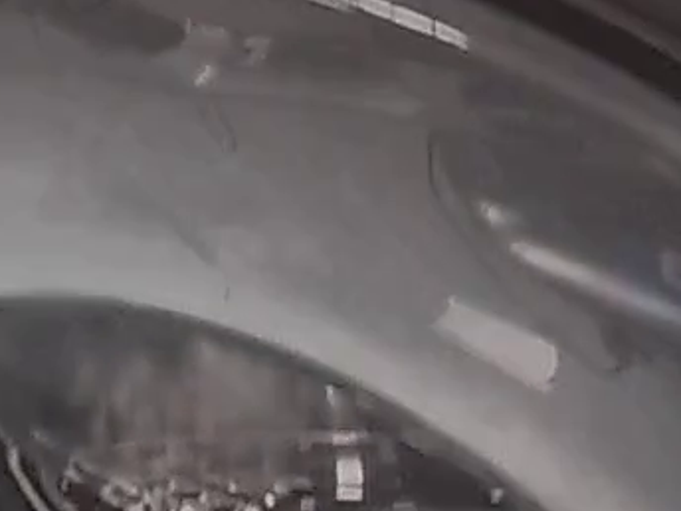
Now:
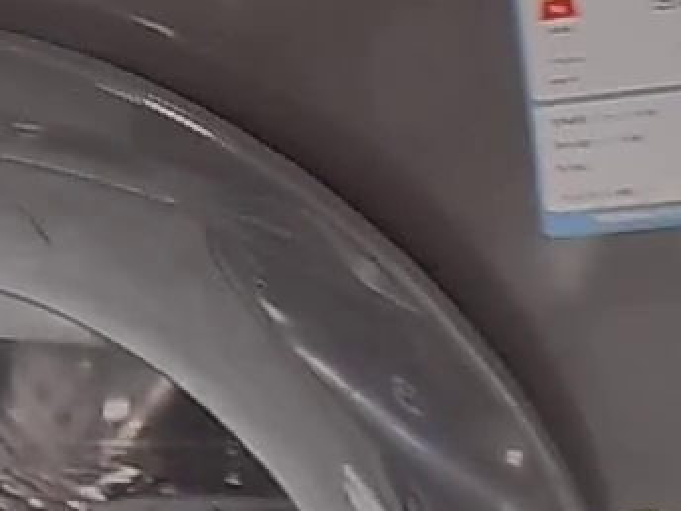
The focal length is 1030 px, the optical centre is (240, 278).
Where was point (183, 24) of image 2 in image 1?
out of view
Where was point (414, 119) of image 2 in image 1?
out of view
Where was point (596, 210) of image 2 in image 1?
out of view
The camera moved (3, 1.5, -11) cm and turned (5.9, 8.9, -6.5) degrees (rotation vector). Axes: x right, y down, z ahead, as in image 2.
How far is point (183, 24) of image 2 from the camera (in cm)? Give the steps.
Same point in image 1: out of view, so can't triangulate
Depth by eye ≈ 27.9 cm
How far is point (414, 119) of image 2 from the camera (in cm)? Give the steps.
Same point in image 1: out of view, so can't triangulate
Depth by eye ≈ 27.0 cm
